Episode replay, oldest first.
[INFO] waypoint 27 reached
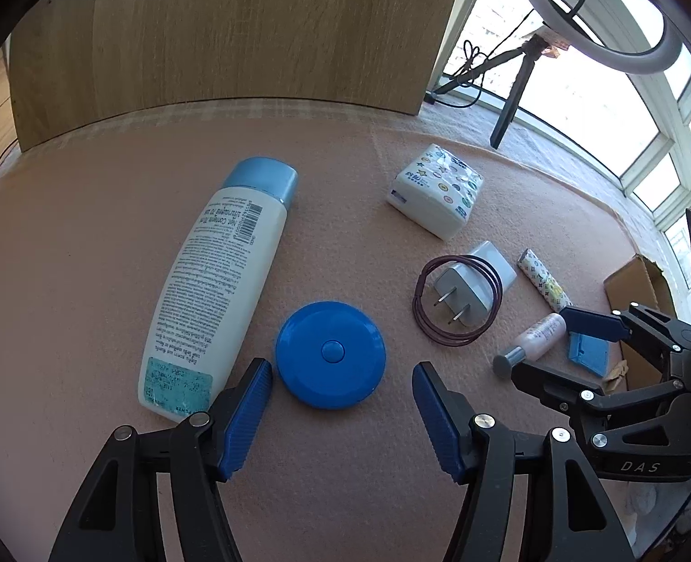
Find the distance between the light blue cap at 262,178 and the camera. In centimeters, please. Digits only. 13.9
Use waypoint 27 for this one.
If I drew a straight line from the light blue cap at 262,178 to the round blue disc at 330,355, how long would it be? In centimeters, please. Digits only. 9.8
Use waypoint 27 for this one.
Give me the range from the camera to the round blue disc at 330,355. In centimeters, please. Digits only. 11.7
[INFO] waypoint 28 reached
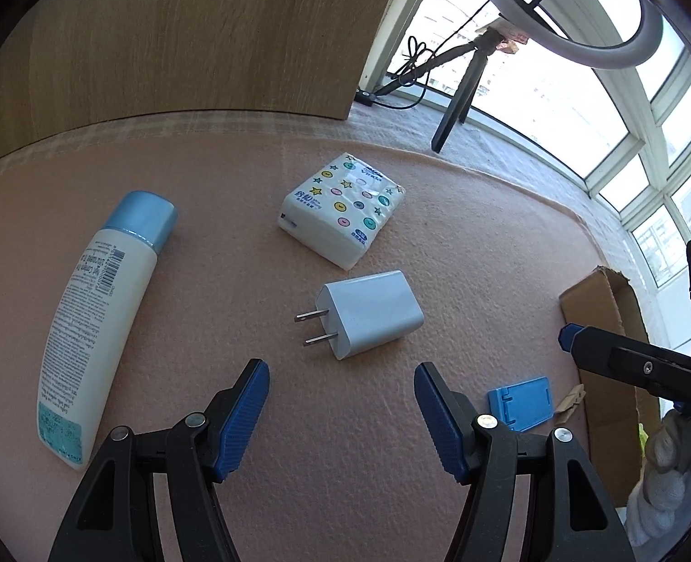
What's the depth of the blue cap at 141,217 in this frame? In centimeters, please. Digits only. 11.1
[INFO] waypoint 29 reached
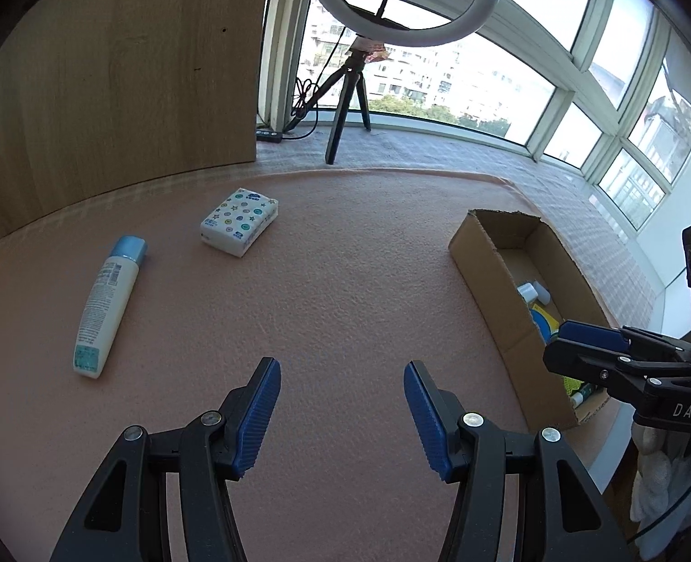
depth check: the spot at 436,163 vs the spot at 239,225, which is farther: spot at 436,163
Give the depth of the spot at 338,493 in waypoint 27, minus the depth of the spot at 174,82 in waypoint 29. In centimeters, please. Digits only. -14.2
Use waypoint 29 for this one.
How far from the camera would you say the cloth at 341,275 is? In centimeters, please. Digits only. 27.8
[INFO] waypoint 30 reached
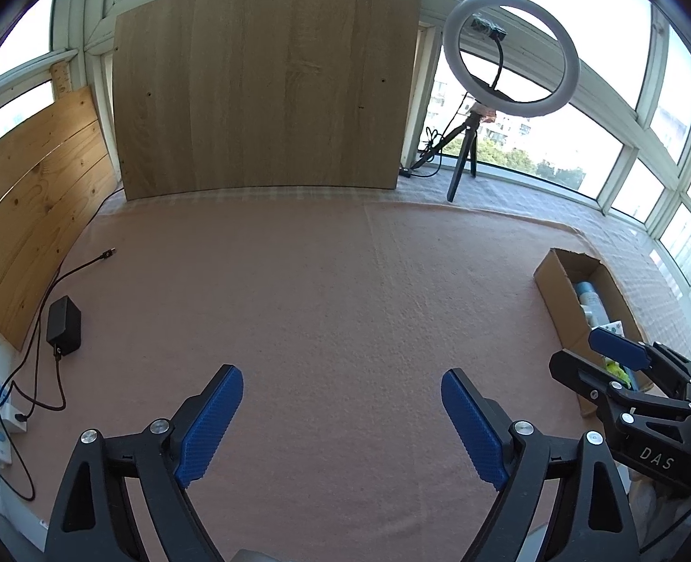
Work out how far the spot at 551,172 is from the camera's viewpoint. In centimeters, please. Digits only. 68.2
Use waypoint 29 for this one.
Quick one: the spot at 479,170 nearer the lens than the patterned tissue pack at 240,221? nope
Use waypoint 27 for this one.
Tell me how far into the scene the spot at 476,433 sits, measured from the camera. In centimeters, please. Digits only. 6.8
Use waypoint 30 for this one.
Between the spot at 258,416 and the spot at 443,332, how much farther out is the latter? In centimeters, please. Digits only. 8.3
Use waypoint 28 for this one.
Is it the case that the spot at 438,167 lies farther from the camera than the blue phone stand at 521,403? yep
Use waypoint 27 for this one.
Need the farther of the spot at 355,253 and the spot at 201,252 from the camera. spot at 355,253
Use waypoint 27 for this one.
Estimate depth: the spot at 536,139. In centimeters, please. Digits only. 40.7
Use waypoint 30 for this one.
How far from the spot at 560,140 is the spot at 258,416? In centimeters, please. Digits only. 100.3
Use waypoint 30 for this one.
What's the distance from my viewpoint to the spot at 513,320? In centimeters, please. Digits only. 33.2
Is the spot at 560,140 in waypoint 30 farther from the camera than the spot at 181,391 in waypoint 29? yep
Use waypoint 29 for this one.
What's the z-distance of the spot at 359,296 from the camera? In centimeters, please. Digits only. 26.7
